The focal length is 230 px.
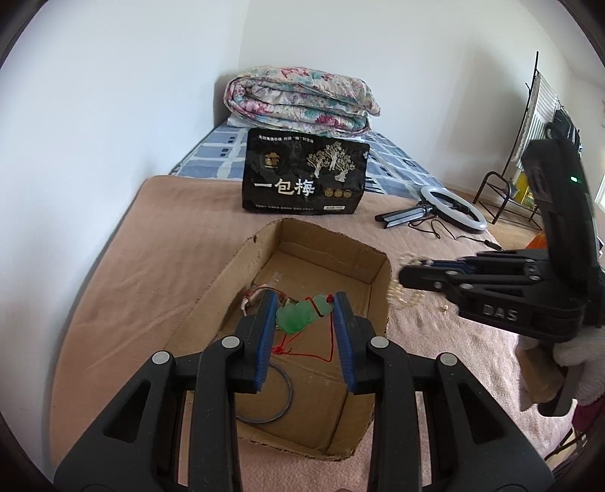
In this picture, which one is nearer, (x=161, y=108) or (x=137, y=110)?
(x=137, y=110)

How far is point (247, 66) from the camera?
1118 millimetres

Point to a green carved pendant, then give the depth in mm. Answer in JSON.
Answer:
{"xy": [301, 314], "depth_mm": 118}

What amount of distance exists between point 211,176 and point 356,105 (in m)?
0.776

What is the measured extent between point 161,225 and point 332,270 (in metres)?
0.295

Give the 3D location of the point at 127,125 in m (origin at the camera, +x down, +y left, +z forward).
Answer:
(-0.212, 0.326, 0.302)

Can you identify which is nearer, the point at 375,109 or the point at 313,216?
the point at 313,216

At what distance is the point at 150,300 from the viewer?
24.0cm

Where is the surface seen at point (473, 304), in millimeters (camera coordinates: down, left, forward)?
(35, -91, 97)

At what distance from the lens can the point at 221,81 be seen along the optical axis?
0.871 meters

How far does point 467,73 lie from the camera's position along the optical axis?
1.137m

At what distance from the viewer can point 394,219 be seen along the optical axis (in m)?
0.474

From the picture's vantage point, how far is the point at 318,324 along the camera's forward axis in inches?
10.38

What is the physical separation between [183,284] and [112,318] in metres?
0.112

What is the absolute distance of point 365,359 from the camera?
0.070 meters

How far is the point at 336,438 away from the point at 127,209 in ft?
1.621

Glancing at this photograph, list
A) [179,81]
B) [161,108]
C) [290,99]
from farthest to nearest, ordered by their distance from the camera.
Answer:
[290,99]
[179,81]
[161,108]

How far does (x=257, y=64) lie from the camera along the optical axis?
1121mm
